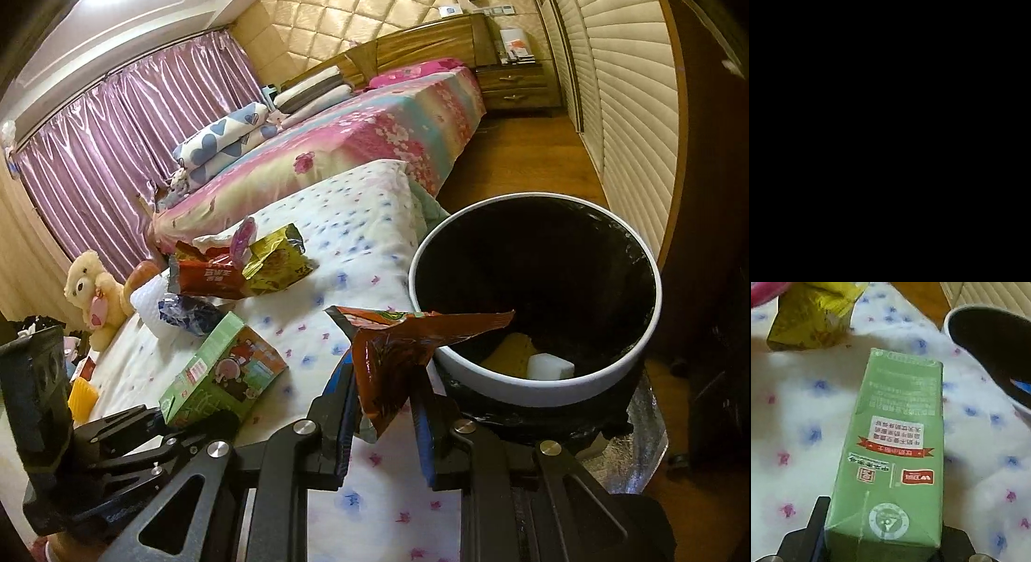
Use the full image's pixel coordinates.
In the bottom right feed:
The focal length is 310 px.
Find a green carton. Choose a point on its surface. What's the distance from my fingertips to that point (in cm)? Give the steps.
Where the fingertips would meet: pixel (875, 507), depth ≈ 13.1 cm
Green carton: pixel (896, 464), depth ≈ 9.5 cm
Forward = object depth - fingertip depth = 9.5 - 13.1 = -3.6 cm
Right of the fingertips ≈ 0.7 cm
Down from the fingertips ≈ -2.3 cm
Straight-line distance = sqrt(forward^2 + right^2 + down^2) = sqrt((-3.6)^2 + 0.7^2 + (-2.3)^2) = 4.3 cm
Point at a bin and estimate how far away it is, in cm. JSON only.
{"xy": [1001, 333], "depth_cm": 36.8}
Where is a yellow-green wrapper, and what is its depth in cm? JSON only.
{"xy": [816, 313], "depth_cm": 17.8}
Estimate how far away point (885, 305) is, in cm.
26.1
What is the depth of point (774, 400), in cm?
17.0
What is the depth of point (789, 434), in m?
0.158
